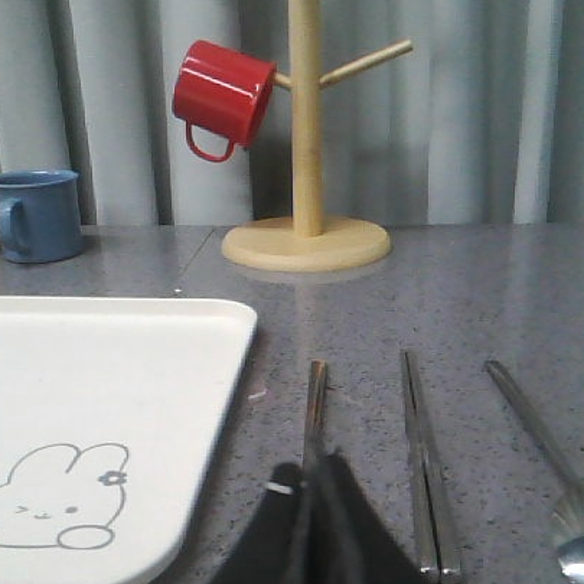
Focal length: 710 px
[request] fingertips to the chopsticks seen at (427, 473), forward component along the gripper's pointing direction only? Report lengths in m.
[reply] About 0.158 meters.
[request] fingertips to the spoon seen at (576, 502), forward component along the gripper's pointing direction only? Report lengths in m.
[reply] About 0.139 meters.
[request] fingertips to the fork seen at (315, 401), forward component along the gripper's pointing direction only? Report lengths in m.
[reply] About 0.223 meters.
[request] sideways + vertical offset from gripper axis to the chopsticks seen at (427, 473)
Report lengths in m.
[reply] 0.049 meters right / 0.094 meters down.
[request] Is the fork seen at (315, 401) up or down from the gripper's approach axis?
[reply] Down.
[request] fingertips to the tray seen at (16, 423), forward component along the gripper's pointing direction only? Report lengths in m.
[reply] About 0.206 meters.
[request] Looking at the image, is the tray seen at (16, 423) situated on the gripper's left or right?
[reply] Left.
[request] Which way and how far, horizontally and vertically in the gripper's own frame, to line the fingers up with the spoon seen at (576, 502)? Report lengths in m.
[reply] 0.104 meters right / 0.094 meters down.
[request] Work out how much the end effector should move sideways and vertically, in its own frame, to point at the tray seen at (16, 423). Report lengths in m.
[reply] 0.141 meters left / 0.097 meters down.
